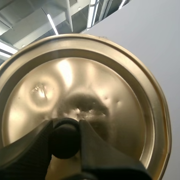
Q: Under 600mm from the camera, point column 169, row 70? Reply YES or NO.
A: YES
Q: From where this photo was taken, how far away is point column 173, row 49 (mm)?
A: 418mm
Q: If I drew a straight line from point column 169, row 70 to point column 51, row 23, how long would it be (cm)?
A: 317.3cm
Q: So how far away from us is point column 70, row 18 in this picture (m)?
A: 3.367m
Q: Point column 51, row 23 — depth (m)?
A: 3.066m
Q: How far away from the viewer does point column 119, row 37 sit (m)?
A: 0.438m
